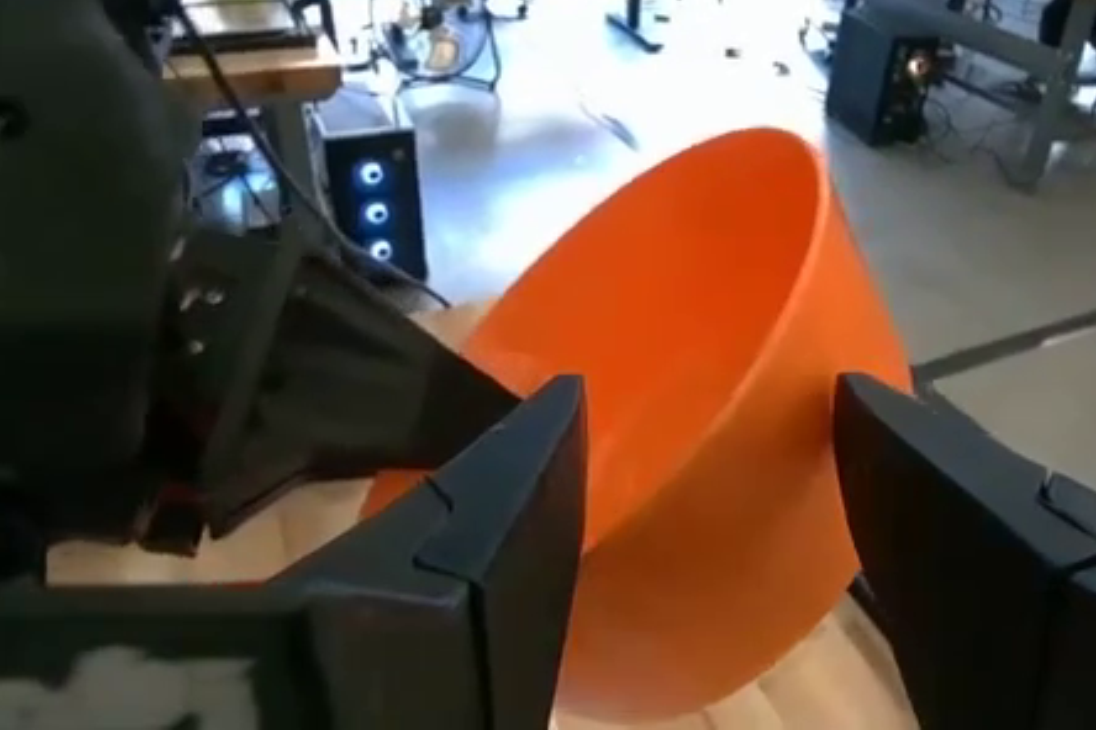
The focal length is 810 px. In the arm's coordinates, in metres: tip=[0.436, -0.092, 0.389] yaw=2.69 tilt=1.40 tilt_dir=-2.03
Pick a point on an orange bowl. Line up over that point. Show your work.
Orange bowl: pixel (697, 299)
Spot straight below the gripper: (731, 419)
Error right in the picture ≈ 0.001 m
Error up in the picture ≈ 0.087 m
Picture right, in the arm's axes = (cos(yaw), sin(yaw)) = (cos(2.69), sin(2.69)) = (-0.900, 0.436)
Picture up, in the arm's axes = (-sin(yaw), cos(yaw)) = (-0.436, -0.900)
Move = error right × picture right + error up × picture up = 0.001 × (-0.900, 0.436) + 0.087 × (-0.436, -0.900) = (-0.039, -0.078) m
Goal = tip + move = (0.436, -0.092) + (-0.039, -0.078) = (0.397, -0.170) m
Length of the move = √((-0.039)² + (-0.078)²) = 0.087 m
Lined up already (within 0.02 m)? 0.087 ≥ 0.02, so no
